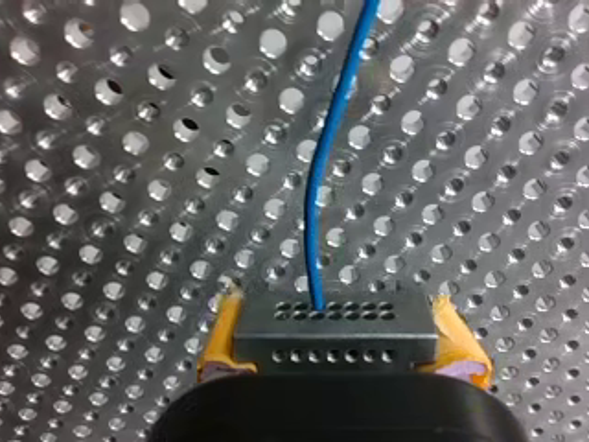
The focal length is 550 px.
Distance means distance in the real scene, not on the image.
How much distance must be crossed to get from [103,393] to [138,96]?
0.516ft

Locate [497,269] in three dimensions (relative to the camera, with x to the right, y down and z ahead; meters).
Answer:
(0.088, 0.021, 0.234)

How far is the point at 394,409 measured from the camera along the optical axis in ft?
0.251

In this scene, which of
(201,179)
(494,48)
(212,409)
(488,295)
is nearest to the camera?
(212,409)

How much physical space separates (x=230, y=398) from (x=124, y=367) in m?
0.210

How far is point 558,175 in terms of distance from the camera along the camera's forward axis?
21.0cm

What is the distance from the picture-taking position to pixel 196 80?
196mm

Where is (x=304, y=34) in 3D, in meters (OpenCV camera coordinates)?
(0.003, -0.062, 0.186)

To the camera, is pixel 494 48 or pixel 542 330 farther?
pixel 542 330

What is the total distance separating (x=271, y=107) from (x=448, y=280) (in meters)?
0.107

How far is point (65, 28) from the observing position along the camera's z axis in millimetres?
188

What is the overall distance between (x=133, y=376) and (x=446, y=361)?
20.3 centimetres

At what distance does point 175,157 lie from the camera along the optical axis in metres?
0.213

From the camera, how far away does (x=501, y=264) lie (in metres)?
0.232

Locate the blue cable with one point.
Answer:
(313,185)

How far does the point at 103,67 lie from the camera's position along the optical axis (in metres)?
0.195

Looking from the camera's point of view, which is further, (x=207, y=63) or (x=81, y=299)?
(x=81, y=299)

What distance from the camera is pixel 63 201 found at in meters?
0.223
